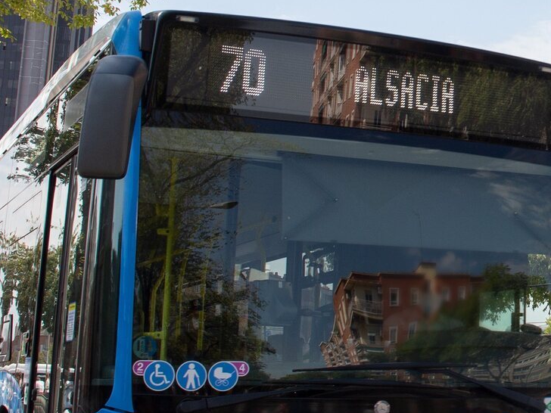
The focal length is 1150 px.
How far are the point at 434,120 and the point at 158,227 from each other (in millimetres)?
1512

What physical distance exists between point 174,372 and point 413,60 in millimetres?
1989

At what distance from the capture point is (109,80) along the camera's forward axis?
5011 mm

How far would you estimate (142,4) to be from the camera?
54.3 feet

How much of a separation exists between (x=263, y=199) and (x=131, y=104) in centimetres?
72

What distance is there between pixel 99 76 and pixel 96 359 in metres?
1.22

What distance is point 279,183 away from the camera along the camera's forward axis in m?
5.29

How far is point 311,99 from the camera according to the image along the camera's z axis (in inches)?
217

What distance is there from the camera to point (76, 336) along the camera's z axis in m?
5.31

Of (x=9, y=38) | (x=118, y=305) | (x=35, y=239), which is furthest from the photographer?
(x=9, y=38)

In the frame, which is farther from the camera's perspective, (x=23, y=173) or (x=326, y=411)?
(x=23, y=173)

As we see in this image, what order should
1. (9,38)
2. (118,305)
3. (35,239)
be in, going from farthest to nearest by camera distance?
(9,38)
(35,239)
(118,305)

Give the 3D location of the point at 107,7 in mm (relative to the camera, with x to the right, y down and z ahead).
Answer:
(-2342, -2763, 16532)

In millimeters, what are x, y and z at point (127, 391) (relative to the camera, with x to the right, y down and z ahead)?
(-629, 787, 4908)

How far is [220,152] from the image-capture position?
5289mm

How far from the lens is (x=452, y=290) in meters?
5.36

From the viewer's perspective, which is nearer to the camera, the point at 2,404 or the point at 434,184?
the point at 434,184

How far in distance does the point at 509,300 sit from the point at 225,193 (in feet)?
4.80

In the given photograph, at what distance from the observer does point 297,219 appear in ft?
17.2

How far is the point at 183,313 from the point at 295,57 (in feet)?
4.54

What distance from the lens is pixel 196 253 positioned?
509 cm

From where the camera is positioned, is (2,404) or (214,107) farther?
(2,404)

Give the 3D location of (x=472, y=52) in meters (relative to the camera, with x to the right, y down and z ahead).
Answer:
(1.00, -0.78, 5.85)
